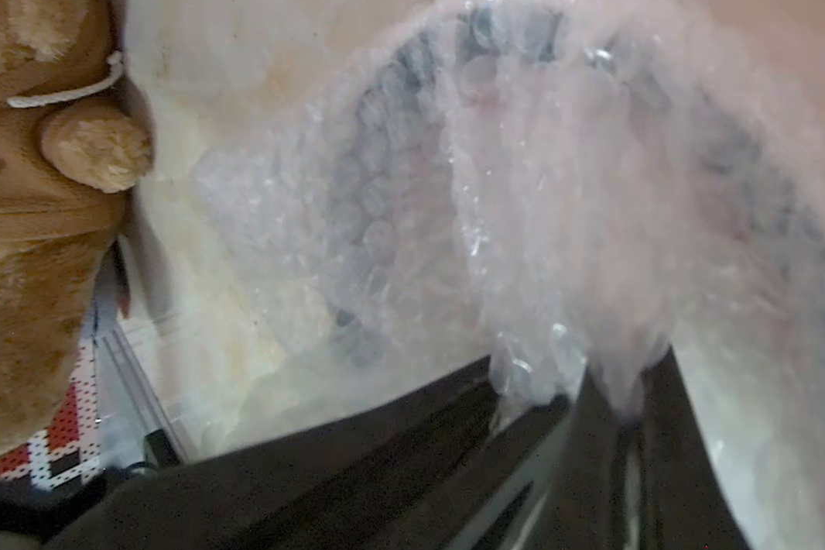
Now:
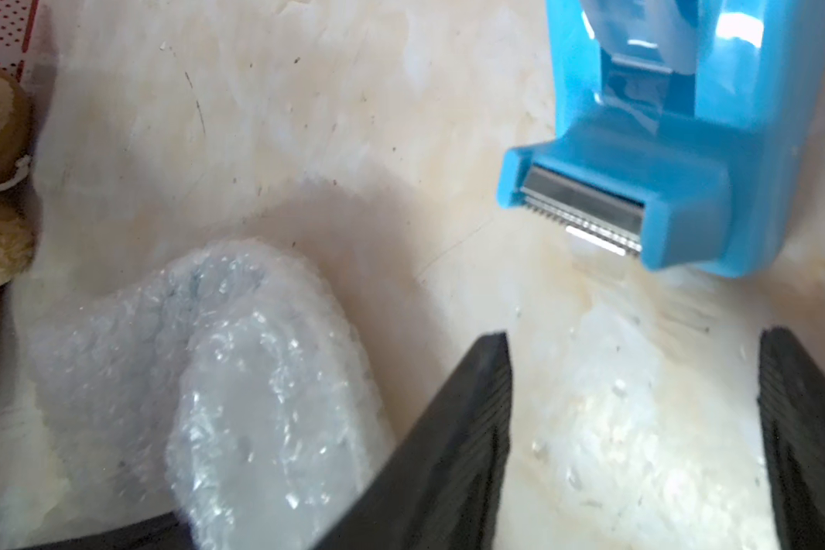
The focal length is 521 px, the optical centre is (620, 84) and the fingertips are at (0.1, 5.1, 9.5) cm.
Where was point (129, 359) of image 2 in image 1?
[331, 180]
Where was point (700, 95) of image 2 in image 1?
out of view
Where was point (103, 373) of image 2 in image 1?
[301, 200]
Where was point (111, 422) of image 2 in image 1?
[326, 261]
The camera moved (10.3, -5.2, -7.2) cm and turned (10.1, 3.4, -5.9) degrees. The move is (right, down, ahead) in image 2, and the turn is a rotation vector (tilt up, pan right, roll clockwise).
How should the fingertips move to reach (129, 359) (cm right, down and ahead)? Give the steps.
Match in image 1: (331, 180)
Lens distortion: small
With the camera's turn undone = (331, 180) rotated by (-10.1, -3.4, 5.9) degrees = (260, 249)
Parallax in x = 260 - 129 = 131 px
Pixels from centre = 260 - 620 = -360 px
Depth = (focal length * move right - pixels from centre * move ahead) / parallax = (521 * 10.3 - (-360) * (-7.2)) / 131 = (5366.3 - 2592) / 131 = 2774.3 / 131 = 21.2 cm
Right of the camera ≈ -20.1 cm
Down from the camera ≈ 10.5 cm
From the fingertips = (right, down, depth) - fingertips = (-20.1, 10.5, 21.2) - (0.1, 5.1, 9.5) = (-20.2, 5.4, 11.7) cm
Would closing now pinch that exact spot? no
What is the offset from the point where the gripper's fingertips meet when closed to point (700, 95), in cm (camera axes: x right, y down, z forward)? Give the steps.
Match in image 1: out of view, so can't triangulate
Estimated depth ≈ 9.3 cm
Right of the camera = (x - centre x) * depth / focal length = (700 - 620) * 9.3 / 521 = 1.4 cm
Down from the camera = (y - centre y) * depth / focal length = (95 - 84) * 9.3 / 521 = 0.2 cm
From the fingertips = (right, down, depth) - fingertips = (1.4, 0.2, 9.3) - (0.1, 5.1, 9.5) = (1.3, -4.9, -0.2) cm
Would closing now pinch that exact spot? no
